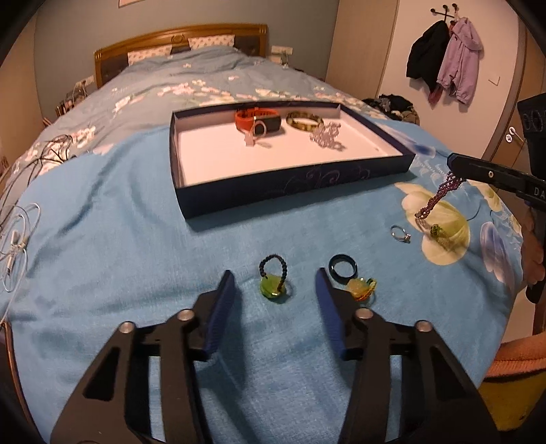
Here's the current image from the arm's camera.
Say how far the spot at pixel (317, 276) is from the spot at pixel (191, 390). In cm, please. approx. 9.4 cm
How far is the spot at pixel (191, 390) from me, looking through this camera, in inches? approx. 1.7 in
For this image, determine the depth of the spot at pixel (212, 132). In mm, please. approx. 264 mm
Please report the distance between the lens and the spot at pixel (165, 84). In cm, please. approx. 62.3 cm
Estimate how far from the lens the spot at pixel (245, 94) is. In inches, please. approx. 27.9 in
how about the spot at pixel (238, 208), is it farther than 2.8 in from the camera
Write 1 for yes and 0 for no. 1
